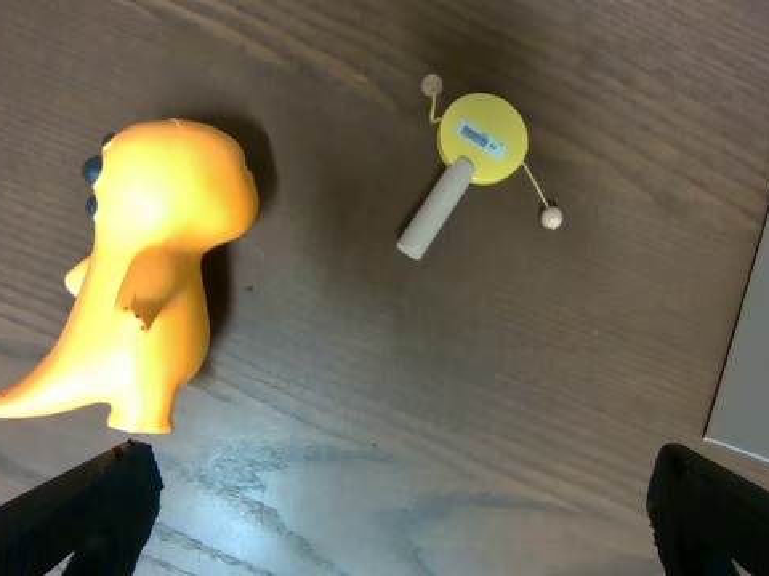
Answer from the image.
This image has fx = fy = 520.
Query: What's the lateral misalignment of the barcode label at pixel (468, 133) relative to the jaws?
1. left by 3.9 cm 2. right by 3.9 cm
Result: 2
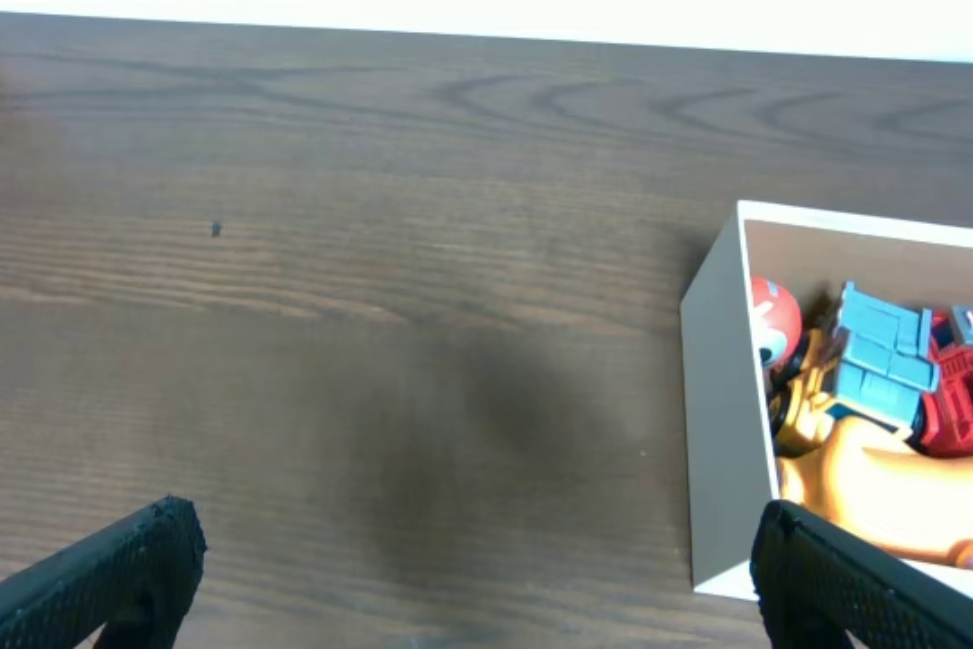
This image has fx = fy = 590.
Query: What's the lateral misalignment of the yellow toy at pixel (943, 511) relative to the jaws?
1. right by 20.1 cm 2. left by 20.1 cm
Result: 1
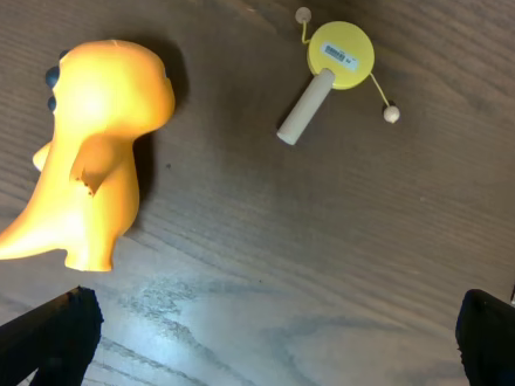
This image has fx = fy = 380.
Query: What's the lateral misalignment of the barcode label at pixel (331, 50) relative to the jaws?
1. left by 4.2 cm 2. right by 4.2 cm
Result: 2
